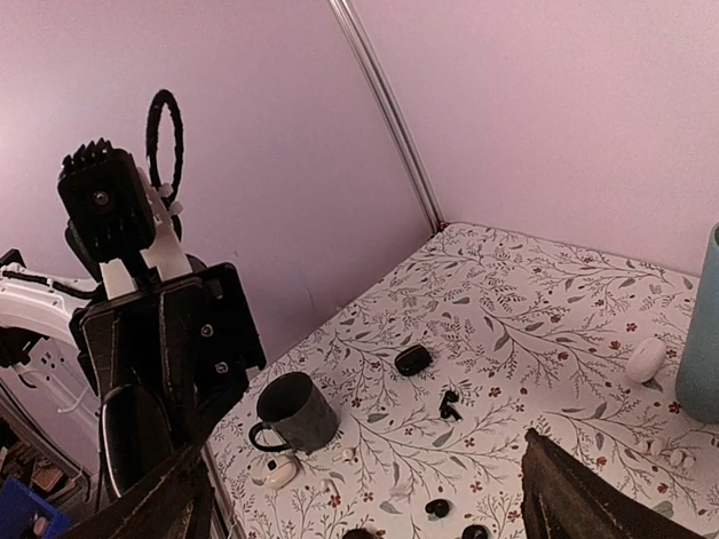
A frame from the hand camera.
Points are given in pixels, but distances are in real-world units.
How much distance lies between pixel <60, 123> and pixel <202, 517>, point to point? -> 0.707 meters
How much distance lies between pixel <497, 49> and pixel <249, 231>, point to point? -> 0.550 meters
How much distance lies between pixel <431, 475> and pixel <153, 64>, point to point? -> 0.771 meters
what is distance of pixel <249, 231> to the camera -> 0.731 meters
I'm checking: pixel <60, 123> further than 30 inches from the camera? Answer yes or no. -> no
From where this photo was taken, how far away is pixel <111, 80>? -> 0.531 meters
